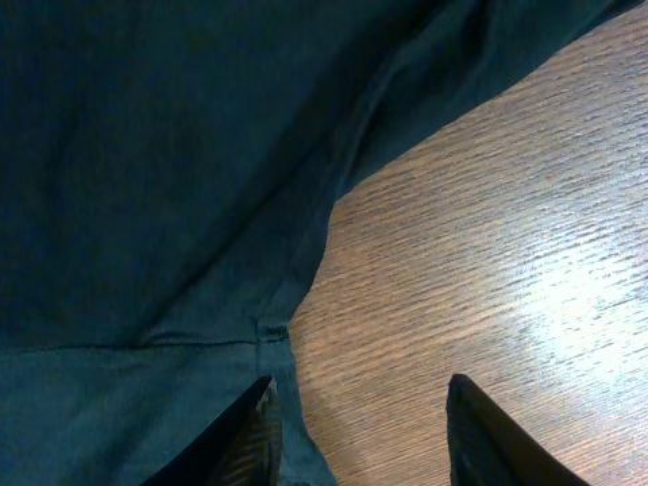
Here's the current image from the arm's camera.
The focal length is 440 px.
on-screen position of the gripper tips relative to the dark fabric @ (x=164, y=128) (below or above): below
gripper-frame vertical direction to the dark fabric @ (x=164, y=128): up
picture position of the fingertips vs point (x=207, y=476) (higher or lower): higher
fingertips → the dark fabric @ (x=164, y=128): 8.4 centimetres
